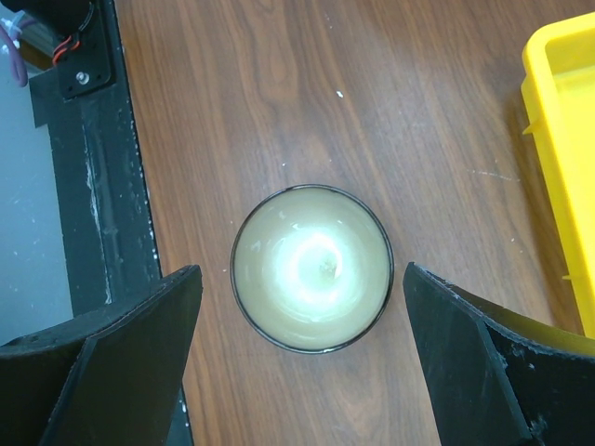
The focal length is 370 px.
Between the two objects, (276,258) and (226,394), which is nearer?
(276,258)

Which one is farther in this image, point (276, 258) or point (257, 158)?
point (257, 158)

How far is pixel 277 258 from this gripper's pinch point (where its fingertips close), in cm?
16.3

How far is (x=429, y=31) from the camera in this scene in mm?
346

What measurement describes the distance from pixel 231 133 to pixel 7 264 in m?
0.31

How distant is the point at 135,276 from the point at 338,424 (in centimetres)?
25.3

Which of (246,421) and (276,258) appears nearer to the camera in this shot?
(276,258)

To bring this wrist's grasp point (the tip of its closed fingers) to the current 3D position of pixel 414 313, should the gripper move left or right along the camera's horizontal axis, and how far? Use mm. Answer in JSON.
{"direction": "right", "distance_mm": 42}

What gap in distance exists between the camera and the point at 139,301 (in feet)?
0.33

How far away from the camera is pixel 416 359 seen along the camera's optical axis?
0.32 metres

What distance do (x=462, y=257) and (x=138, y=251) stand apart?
0.32 meters

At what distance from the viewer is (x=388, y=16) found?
14.05 inches

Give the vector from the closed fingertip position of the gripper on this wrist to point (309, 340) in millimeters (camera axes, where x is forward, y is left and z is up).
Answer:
(133, -5, -69)

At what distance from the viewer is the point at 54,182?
0.42 metres

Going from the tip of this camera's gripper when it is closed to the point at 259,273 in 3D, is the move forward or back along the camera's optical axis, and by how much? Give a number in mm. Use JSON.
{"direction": "forward", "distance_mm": 154}

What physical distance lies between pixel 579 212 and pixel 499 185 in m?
0.08

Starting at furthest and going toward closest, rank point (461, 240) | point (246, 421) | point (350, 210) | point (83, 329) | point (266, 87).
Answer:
1. point (266, 87)
2. point (246, 421)
3. point (461, 240)
4. point (350, 210)
5. point (83, 329)

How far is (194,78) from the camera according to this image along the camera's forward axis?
400 mm

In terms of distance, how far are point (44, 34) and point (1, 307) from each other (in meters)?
0.33

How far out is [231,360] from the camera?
1.173 feet

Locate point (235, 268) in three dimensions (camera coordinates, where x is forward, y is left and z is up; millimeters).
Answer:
(297, 56, -33)

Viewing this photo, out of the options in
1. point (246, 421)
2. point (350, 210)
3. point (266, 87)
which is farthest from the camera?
point (266, 87)

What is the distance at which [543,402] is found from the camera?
6.3cm

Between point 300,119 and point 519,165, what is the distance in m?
0.20

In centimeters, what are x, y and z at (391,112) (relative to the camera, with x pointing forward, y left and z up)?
(34.6, -8.3, 11.0)

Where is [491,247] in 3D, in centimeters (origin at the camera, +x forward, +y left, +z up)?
(31.4, -16.1, -1.6)

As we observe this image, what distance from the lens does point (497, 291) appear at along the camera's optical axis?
30.9cm
